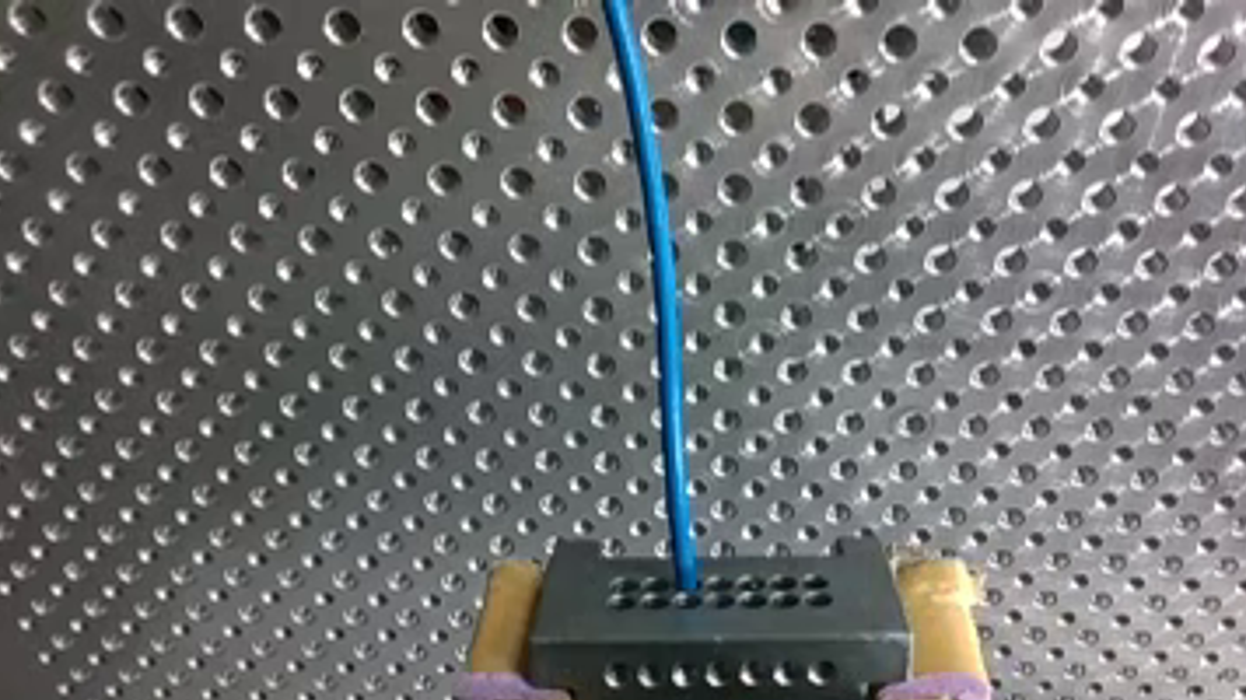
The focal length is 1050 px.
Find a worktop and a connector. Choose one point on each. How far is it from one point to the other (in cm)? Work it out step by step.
Worktop: at (232, 351), depth ~ 32.9 cm
Connector: at (712, 621), depth ~ 11.3 cm
Gap in the image plane ~ 15.7 cm
Depth gap = 32.9 - 11.3 = 21.6 cm
Straight-line distance = sqrt(gap in the image plane**2 + depth gap**2) = sqrt(15.7**2 + 21.6**2) = 26.7 cm
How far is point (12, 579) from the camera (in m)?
0.40
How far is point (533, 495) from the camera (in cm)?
36.4
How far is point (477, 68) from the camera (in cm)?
27.3
